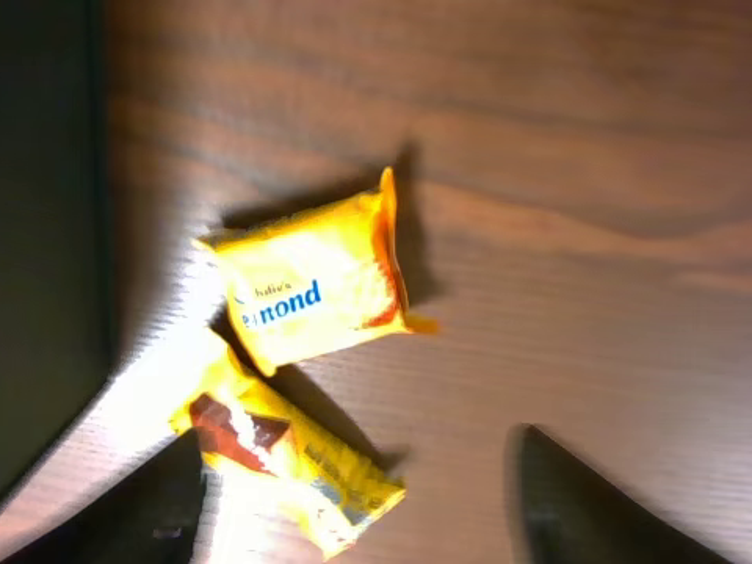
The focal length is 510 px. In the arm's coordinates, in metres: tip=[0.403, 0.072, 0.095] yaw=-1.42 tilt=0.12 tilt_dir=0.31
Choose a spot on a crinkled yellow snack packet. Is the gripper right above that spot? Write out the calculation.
Crinkled yellow snack packet: pixel (307, 267)
Where the gripper would land: (359, 302)
Gap right in the picture: about -0.017 m
Gap up in the picture: about 0.012 m
Picture right, in the arm's axes = (cos(yaw), sin(yaw)) = (cos(-1.42), sin(-1.42)) = (0.150, -0.989)
Picture up, in the arm's axes = (-sin(yaw), cos(yaw)) = (0.989, 0.150)
Move = gap right * picture right + gap up * picture up = -0.017 * (0.150, -0.989) + 0.012 * (0.989, 0.150) = (0.009, 0.019) m
Goal = tip + move = (0.403, 0.072) + (0.009, 0.019) = (0.412, 0.091) m
Length of the move = sqrt(0.009^2 + 0.019^2) = 0.021 m
Lined up (within 0.02 m)? 0.021 >= 0.02, so no
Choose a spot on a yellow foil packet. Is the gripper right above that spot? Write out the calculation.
Yellow foil packet: pixel (262, 439)
Where the gripper would land: (359, 302)
Gap right in the picture: about -0.039 m
Gap up in the picture: about -0.062 m
Picture right, in the arm's axes = (cos(yaw), sin(yaw)) = (cos(-1.42), sin(-1.42)) = (0.150, -0.989)
Picture up, in the arm's axes = (-sin(yaw), cos(yaw)) = (0.989, 0.150)
Move = gap right * picture right + gap up * picture up = -0.039 * (0.150, -0.989) + (-0.062) * (0.989, 0.150) = (-0.067, 0.029) m
Goal = tip + move = (0.403, 0.072) + (-0.067, 0.029) = (0.336, 0.101) m
Length of the move = sqrt((-0.067)^2 + 0.029^2) = 0.073 m
Lined up (within 0.02 m)? 0.073 >= 0.02, so no
